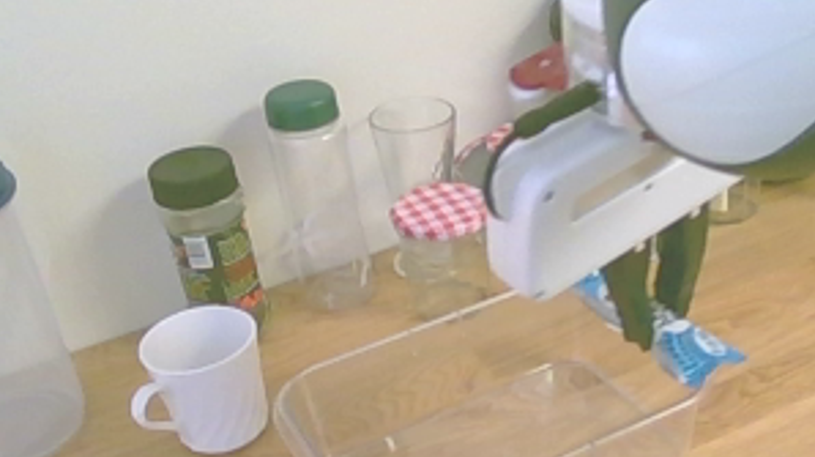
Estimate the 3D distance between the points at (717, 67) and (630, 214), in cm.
20.5
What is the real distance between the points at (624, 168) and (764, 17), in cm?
20.0
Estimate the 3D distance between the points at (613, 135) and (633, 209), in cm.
4.9
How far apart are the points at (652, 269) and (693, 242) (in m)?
0.03
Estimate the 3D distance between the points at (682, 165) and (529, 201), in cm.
9.6
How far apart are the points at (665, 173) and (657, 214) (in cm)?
2.4
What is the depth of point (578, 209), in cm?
51.2
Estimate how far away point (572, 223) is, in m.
0.51
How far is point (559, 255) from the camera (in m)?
0.52
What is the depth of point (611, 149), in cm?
49.7
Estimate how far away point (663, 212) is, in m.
0.55
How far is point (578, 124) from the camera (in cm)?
49.5
